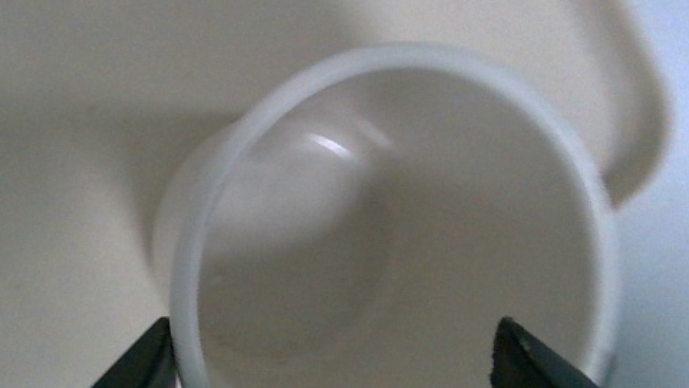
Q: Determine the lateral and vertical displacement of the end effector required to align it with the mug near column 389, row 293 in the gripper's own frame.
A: The gripper should go 29 millimetres to the right and 49 millimetres down.
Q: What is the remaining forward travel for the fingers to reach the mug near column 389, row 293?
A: Approximately 68 millimetres.
